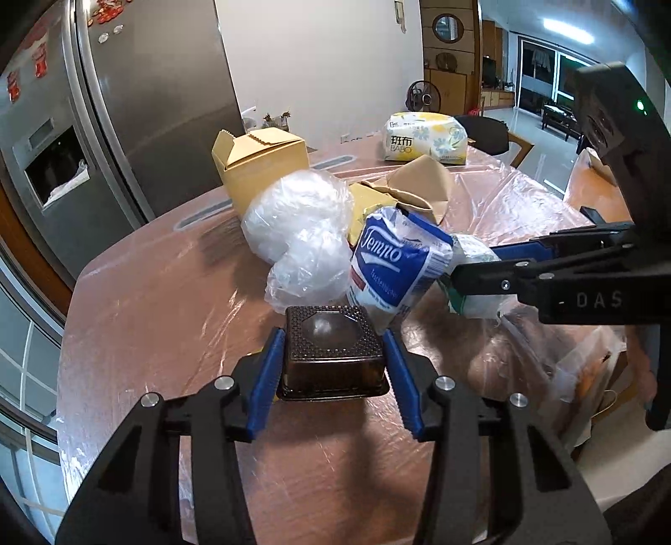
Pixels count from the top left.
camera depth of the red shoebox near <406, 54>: red shoebox not found
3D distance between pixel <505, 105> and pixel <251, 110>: 568.3 cm
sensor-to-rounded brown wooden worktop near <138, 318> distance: 19.5 cm
